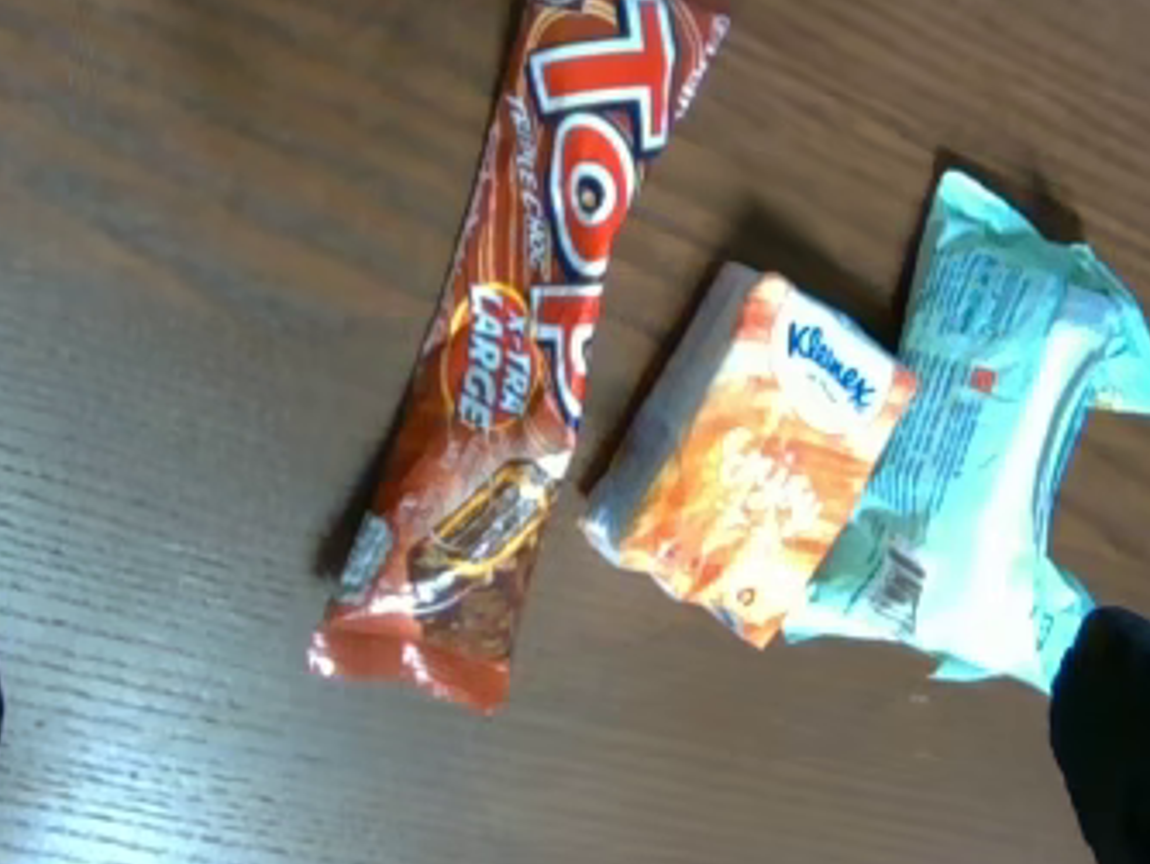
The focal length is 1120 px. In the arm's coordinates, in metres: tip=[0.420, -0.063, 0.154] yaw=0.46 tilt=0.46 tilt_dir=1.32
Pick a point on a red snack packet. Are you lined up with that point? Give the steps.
Red snack packet: pixel (621, 32)
Going straight down, the gripper lands at: (287, 352)
Error right in the image ≈ 0.063 m
Error up in the image ≈ 0.068 m
Image right, in the arm's axes = (cos(yaw), sin(yaw)) = (cos(0.46), sin(0.46)) = (0.896, 0.444)
Image up, in the arm's axes = (-sin(yaw), cos(yaw)) = (-0.444, 0.896)
Move = error right × image right + error up × image up = 0.063 × (0.896, 0.444) + 0.068 × (-0.444, 0.896) = (0.026, 0.089) m
Goal = tip + move = (0.420, -0.063) + (0.026, 0.089) = (0.446, 0.026) m
Length of the move = √(0.026² + 0.089²) = 0.093 m
Lined up (within 0.02 m)? 0.093 ≥ 0.02, so no
